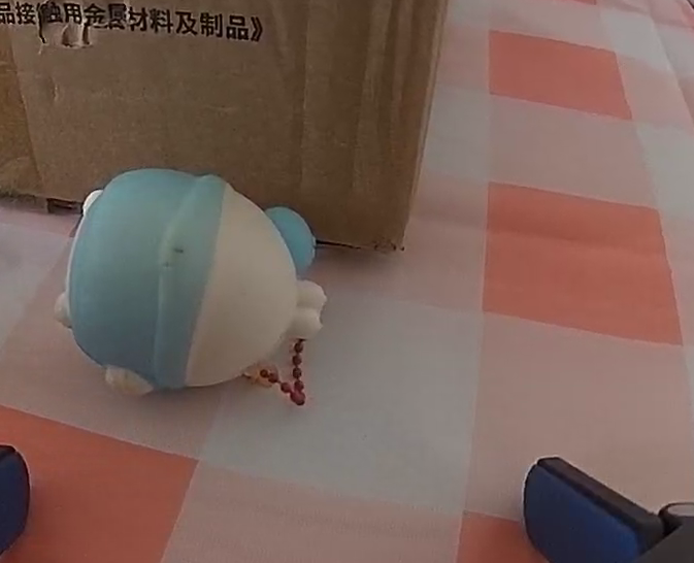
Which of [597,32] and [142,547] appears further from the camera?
[597,32]

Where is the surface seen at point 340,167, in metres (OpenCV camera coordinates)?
(-0.001, -0.026, 0.178)

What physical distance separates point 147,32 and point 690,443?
15.7 centimetres

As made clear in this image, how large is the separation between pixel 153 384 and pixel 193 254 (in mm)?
32

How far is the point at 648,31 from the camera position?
0.341 metres

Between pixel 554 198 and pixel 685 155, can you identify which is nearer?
pixel 554 198

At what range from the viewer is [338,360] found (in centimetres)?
17.9

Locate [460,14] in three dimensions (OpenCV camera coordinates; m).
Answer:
(0.051, -0.117, 0.322)

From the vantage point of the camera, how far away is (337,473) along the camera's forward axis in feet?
0.515

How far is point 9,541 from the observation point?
126 mm

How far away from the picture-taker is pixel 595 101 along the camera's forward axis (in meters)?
0.281

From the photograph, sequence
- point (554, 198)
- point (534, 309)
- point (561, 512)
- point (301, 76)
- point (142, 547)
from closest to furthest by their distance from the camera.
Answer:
point (561, 512) < point (142, 547) < point (301, 76) < point (534, 309) < point (554, 198)

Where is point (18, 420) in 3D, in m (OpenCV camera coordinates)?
(-0.073, 0.031, 0.158)

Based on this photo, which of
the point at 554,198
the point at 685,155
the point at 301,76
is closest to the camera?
the point at 301,76

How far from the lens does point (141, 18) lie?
158 mm

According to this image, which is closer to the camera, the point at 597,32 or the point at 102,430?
the point at 102,430

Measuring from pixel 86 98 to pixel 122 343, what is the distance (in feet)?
0.214

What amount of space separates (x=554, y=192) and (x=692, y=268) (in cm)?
5.0

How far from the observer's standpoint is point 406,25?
152 millimetres

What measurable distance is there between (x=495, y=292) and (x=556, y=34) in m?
0.172

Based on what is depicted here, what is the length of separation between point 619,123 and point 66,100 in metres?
0.195

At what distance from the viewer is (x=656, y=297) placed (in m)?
0.204

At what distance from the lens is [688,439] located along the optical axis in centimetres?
16.8
